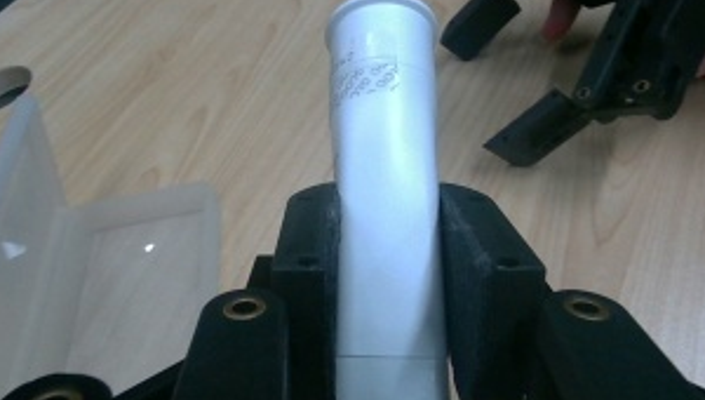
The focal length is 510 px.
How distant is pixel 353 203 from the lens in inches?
3.90

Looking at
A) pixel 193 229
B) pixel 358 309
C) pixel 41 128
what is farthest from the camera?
pixel 193 229

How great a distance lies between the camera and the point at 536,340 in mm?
74

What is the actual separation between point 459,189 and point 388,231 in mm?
20

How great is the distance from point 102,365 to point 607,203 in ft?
0.748

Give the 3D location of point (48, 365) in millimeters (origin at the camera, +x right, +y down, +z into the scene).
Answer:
(-131, 71, 213)

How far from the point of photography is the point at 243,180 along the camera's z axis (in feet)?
0.863

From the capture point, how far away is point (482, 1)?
0.878ft

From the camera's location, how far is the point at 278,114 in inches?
11.38

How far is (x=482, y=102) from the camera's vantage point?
0.894ft

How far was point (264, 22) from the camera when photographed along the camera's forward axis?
34.7cm

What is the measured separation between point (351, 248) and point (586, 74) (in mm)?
154

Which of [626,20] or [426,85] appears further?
[626,20]

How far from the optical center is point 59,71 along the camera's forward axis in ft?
1.144

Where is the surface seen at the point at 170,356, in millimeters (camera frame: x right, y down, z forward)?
(-76, 65, 209)

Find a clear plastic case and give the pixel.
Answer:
[62, 283]

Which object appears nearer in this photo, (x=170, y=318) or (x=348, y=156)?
(x=348, y=156)

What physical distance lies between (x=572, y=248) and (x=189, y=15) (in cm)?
30.0

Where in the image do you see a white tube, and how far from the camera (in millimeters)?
(381,198), 98 millimeters
